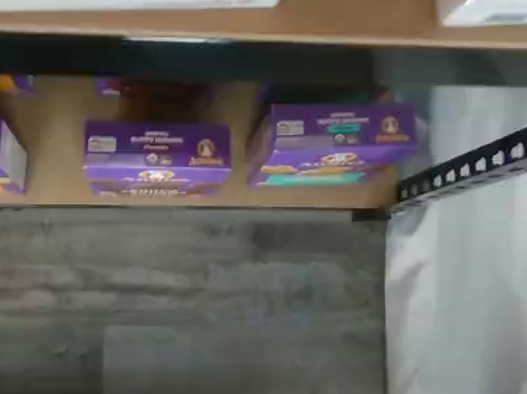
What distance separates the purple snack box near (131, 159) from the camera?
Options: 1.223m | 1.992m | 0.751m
0.751m

